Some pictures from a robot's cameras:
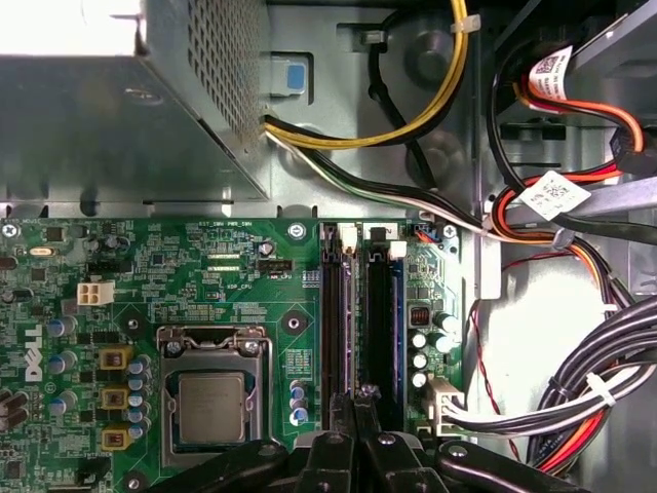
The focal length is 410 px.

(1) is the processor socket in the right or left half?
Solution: left
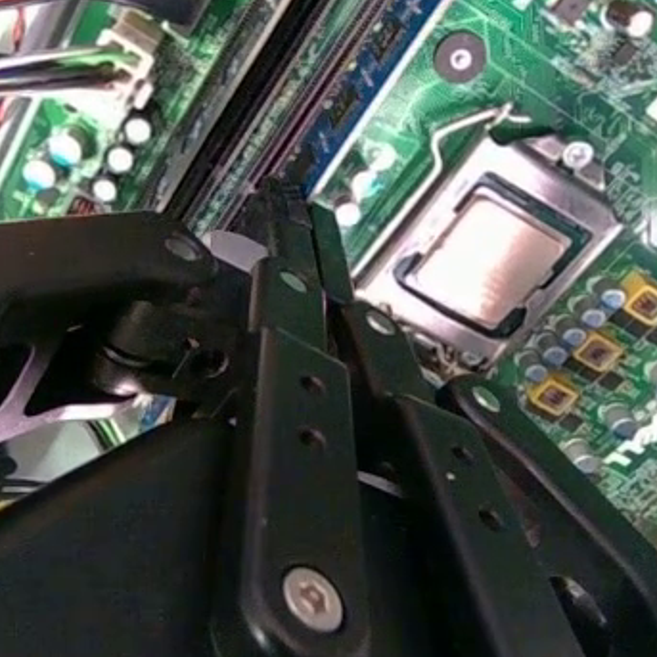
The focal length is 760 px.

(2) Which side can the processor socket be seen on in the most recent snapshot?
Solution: right
